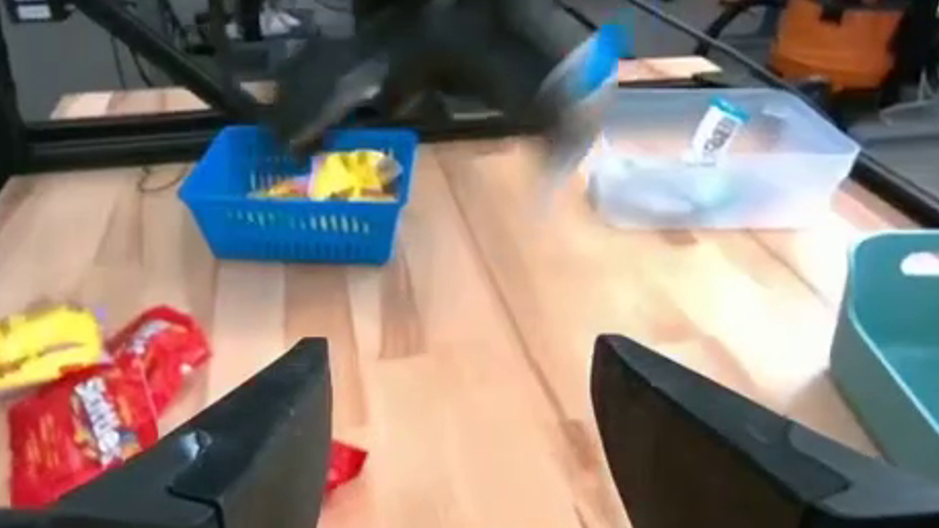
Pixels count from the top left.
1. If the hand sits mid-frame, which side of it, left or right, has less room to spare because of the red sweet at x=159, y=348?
Left.
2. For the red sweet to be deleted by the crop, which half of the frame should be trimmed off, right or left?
Left.
